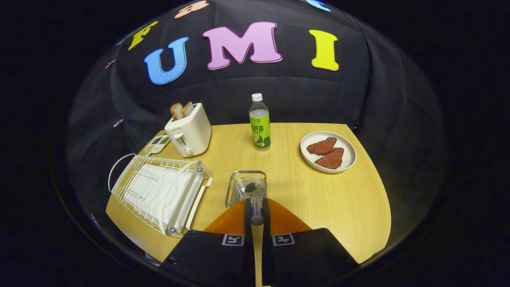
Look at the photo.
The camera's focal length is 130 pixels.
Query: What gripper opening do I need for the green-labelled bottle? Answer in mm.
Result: 57 millimeters
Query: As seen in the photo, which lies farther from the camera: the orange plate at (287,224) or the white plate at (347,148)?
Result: the white plate
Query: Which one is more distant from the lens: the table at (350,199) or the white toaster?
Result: the white toaster
